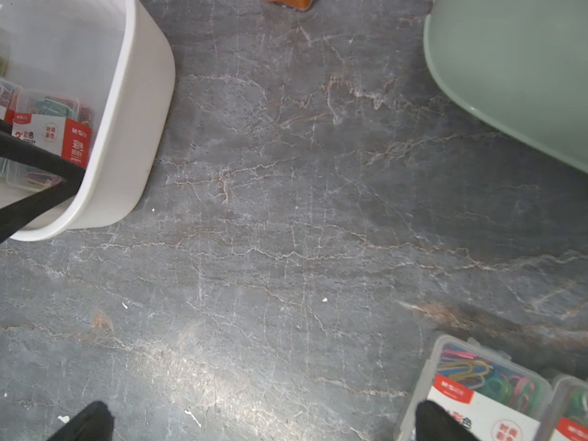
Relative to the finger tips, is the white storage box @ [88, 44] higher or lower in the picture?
higher
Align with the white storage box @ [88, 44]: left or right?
left
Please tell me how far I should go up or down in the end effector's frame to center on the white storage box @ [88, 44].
up: 10.3 cm
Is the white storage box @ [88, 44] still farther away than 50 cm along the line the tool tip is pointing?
no
